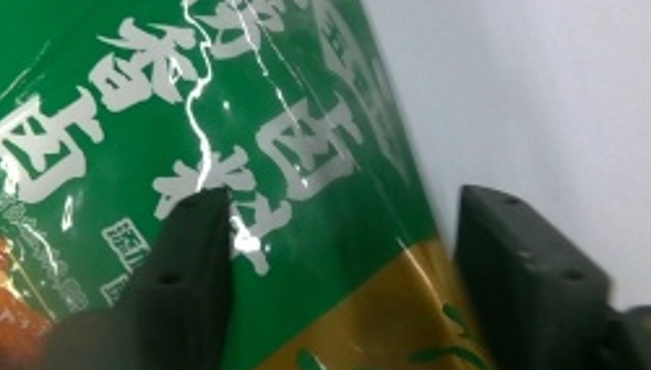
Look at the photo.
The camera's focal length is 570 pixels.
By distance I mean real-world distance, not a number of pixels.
The direct distance between the spot at (x=480, y=261) and the spot at (x=123, y=76) works out to 3.3 in.
The depth at the spot at (x=45, y=308) is 4.6 in.
When the spot at (x=397, y=329) and the spot at (x=480, y=261) are compared by camera distance, the farther is the spot at (x=397, y=329).
In the real scene, the spot at (x=123, y=235) and the spot at (x=397, y=329) are separated by 2.4 in, point to point.
The spot at (x=251, y=16) is at a depth of 4.9 in.
Looking through the camera, the spot at (x=123, y=235) is about 4.6 in away.
